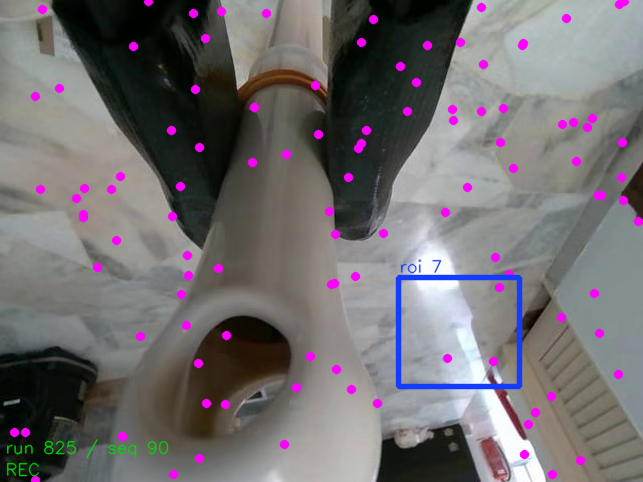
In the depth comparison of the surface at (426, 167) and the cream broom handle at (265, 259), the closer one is the cream broom handle at (265, 259).
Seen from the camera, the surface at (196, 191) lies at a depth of 0.073 m.
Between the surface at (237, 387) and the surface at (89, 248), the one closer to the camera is the surface at (237, 387).
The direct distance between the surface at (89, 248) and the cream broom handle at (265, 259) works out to 1.289 m.
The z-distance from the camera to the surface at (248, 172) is 0.070 m.
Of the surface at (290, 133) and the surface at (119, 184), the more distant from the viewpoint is the surface at (119, 184).
